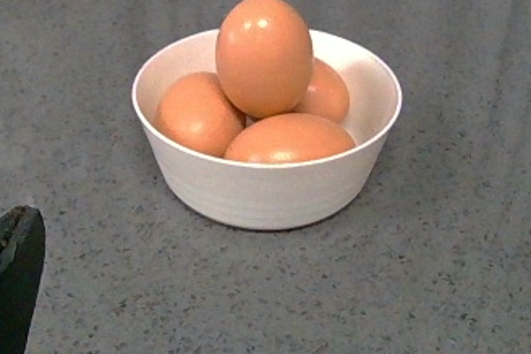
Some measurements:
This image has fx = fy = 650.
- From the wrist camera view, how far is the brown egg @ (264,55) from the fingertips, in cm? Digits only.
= 16.6
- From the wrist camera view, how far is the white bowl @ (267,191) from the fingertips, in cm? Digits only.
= 14.9
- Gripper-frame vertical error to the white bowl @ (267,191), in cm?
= down by 9.0
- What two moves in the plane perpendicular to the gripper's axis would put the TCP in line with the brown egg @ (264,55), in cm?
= right by 0.1 and down by 5.2
